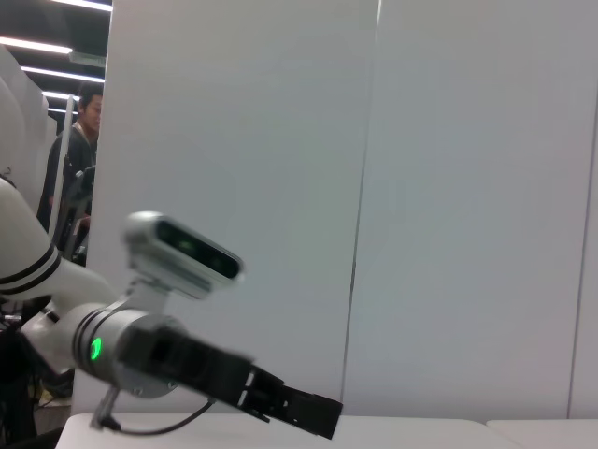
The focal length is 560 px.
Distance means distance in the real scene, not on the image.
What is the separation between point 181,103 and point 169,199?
0.146 metres

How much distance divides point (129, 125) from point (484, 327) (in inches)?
25.88

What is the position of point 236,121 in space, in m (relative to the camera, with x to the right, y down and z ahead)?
(-0.105, -0.164, 0.877)

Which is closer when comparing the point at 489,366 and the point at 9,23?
the point at 489,366

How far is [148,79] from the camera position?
0.845 m

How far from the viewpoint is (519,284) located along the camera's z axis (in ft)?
3.194

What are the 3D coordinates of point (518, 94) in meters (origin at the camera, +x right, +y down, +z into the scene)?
(0.363, -0.226, 0.972)

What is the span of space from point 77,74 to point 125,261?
137.29 inches

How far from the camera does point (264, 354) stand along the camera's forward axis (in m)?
0.888

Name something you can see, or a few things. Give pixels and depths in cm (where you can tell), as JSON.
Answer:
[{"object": "person", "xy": [74, 158]}, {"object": "white wall panel", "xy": [466, 186], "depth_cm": 95.7}]

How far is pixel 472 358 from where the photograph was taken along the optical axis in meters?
0.957

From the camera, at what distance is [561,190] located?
986 mm

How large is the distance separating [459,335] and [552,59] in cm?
49.9

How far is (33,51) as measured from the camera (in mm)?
3734

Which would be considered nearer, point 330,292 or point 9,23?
point 330,292

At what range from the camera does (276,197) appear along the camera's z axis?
2.931 feet

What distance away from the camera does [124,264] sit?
840 mm

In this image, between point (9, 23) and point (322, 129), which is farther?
point (9, 23)
